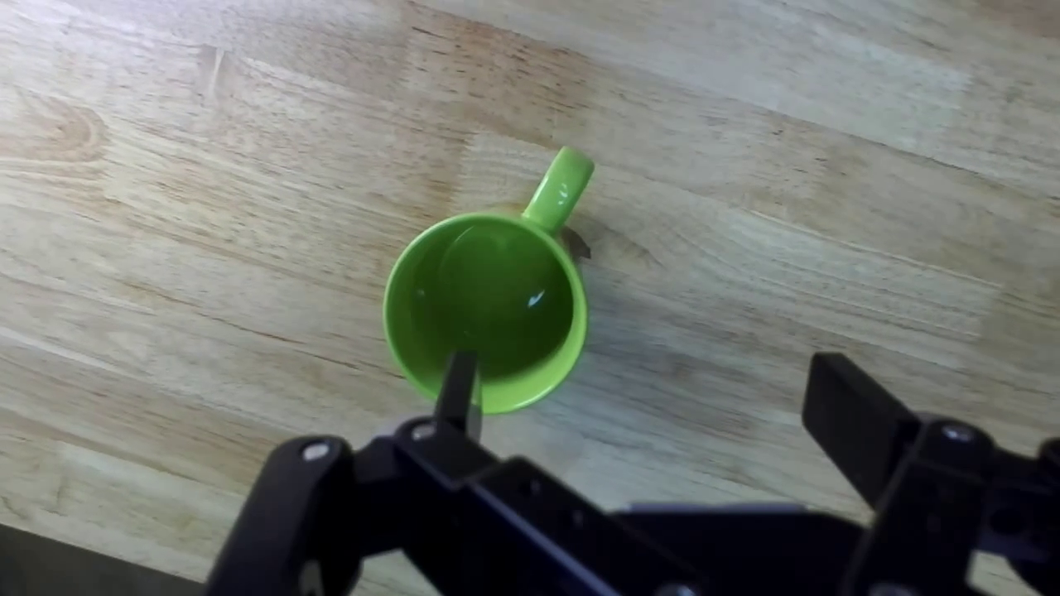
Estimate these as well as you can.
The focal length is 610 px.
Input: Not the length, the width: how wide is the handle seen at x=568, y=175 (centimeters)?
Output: 1.7 cm.
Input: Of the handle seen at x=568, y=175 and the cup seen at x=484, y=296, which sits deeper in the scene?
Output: The cup.
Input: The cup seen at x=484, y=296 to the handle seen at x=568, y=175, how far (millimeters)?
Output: 112 mm.
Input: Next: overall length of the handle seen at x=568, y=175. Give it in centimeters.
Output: 3.8 cm.
